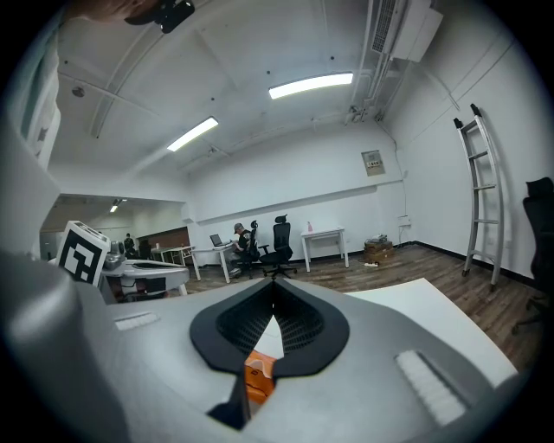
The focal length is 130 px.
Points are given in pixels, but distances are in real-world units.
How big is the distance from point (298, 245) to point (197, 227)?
2.777 m

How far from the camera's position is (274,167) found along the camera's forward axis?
261.8cm

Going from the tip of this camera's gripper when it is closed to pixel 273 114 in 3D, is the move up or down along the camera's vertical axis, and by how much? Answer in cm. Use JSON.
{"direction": "up", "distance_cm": 195.5}

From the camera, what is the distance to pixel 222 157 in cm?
296.6

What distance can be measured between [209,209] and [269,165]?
74.47 inches

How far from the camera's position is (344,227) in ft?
7.708

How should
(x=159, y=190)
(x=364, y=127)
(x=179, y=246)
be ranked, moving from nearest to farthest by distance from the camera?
(x=364, y=127) < (x=159, y=190) < (x=179, y=246)

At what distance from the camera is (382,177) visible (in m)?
2.048

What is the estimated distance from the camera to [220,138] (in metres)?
2.458

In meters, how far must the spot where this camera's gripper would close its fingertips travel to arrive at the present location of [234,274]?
2.624

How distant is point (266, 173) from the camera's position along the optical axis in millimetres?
2673

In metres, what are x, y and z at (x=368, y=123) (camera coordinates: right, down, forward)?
(1.880, -1.918, 2.033)

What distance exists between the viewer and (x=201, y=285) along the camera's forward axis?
2177 mm

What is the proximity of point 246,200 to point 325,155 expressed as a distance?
6.192 feet

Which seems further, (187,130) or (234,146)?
(234,146)

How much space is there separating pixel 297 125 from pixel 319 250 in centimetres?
255.2

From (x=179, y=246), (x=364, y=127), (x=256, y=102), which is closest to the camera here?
(x=256, y=102)

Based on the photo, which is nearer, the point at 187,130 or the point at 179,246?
the point at 187,130

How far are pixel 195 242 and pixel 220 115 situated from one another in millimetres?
3188

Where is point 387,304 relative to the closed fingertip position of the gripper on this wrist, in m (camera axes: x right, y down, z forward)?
(0.361, 0.231, 0.191)

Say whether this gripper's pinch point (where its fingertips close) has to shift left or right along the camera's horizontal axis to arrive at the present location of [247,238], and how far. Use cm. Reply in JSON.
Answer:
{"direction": "left", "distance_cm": 54.1}

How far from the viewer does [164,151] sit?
2275 mm

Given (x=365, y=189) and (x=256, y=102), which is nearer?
(x=256, y=102)

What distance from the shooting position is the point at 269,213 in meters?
2.776

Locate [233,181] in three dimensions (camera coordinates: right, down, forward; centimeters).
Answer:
(-102.1, -80.7, 289.3)

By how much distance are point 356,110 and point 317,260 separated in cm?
284.4

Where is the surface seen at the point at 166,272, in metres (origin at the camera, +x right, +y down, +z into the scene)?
(-0.154, 0.079, 0.141)
